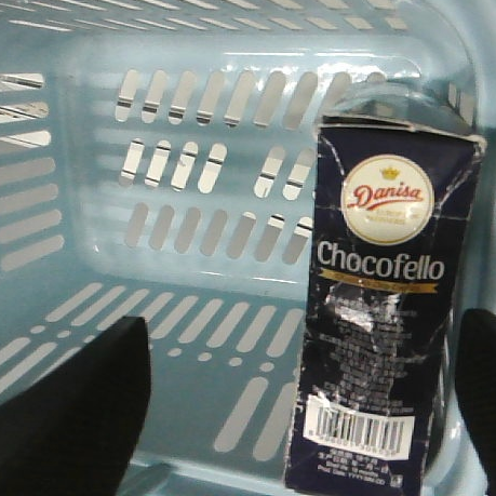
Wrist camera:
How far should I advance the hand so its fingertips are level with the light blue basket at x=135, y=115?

Around 22.0 cm to go.

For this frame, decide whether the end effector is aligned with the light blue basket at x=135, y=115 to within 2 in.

No.

